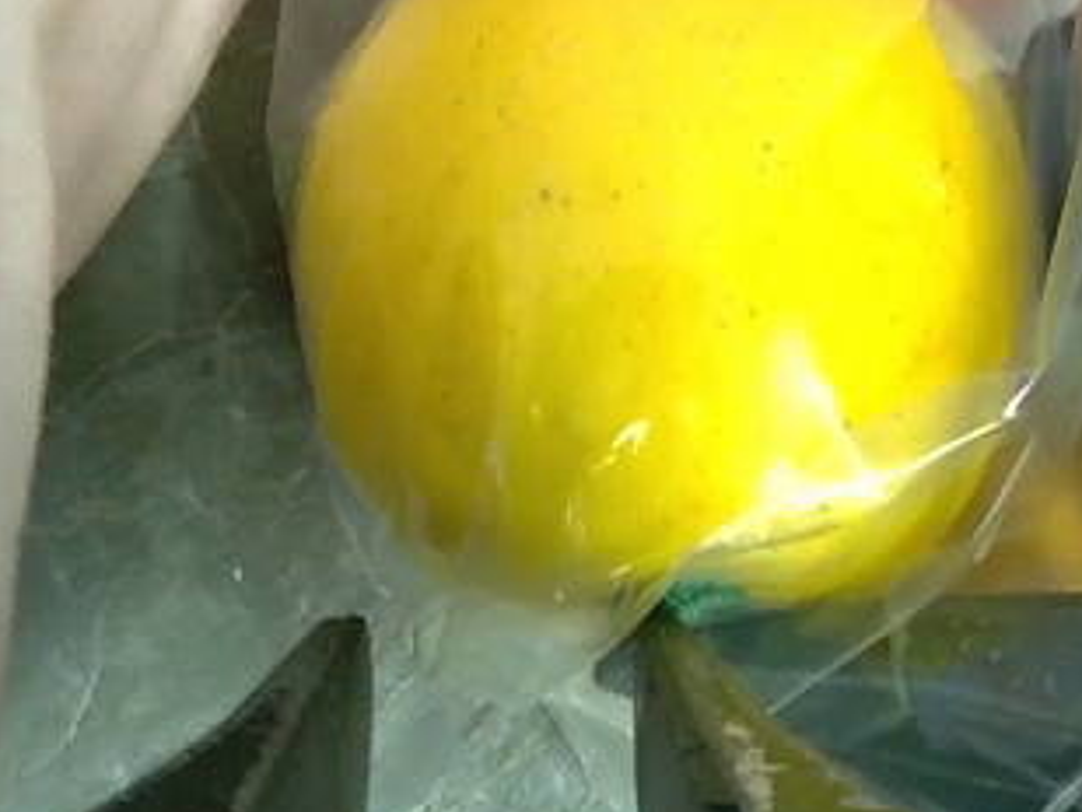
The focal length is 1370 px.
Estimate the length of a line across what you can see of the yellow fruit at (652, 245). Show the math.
Physical size: about 7.5 cm
Opposite edges: (295, 245), (1031, 245)
Size in the image = 1031 - 295 = 736 px
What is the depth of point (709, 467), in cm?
12.4
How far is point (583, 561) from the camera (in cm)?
12.9
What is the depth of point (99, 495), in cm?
15.2
